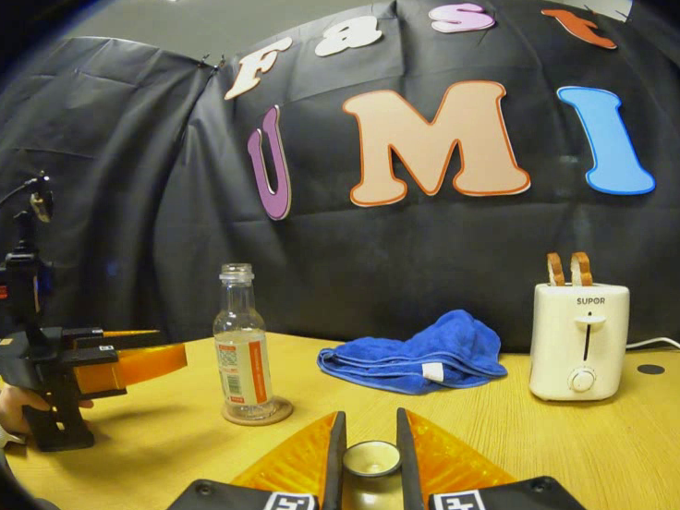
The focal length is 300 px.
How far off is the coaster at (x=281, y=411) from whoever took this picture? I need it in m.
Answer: 0.323m or so.
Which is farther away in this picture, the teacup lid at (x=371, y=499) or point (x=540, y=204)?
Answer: I'd go with point (x=540, y=204).
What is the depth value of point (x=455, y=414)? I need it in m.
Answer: Its depth is about 0.307m.
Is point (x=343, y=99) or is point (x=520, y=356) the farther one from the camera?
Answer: Point (x=343, y=99), I'd say.
